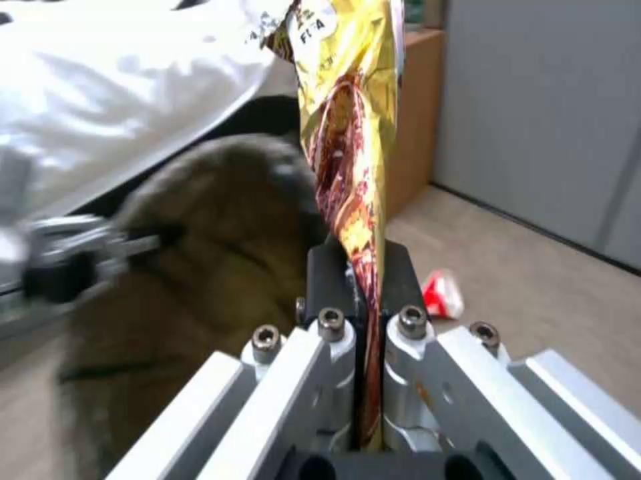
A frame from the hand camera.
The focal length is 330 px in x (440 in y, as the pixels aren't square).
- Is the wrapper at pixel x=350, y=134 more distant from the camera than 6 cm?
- yep
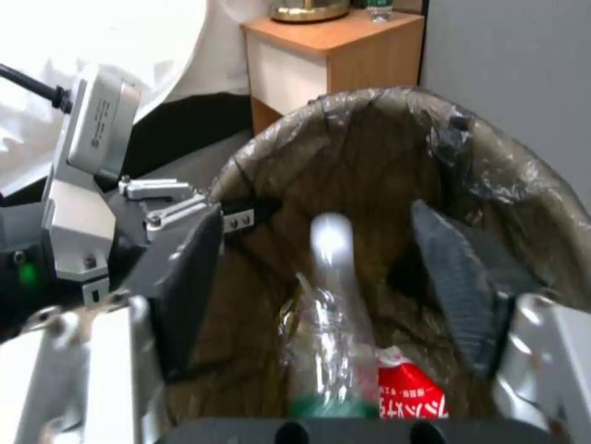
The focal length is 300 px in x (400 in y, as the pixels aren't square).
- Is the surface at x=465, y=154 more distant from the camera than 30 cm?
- nope
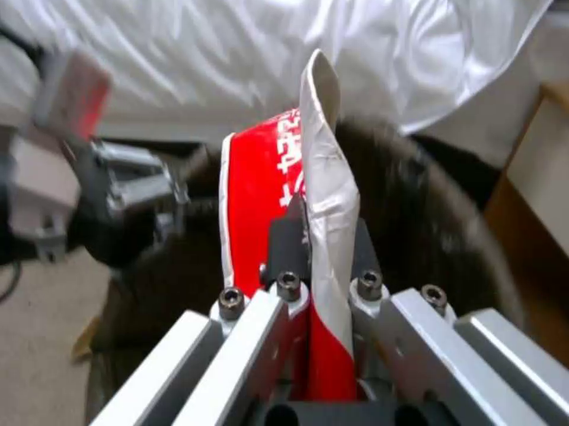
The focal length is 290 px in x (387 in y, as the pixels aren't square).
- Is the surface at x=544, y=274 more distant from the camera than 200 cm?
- nope
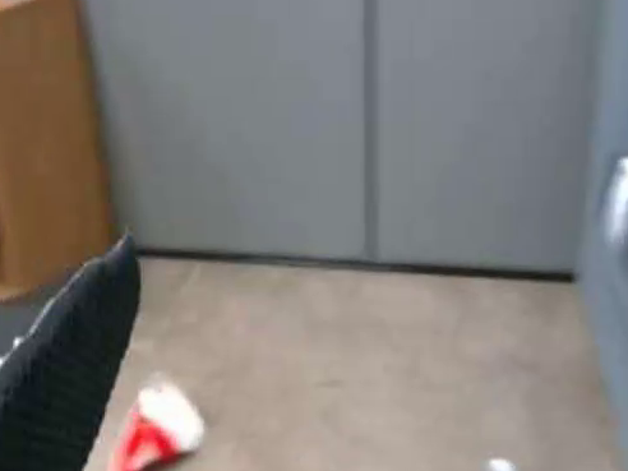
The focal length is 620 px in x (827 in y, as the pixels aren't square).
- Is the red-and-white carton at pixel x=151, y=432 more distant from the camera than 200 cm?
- nope
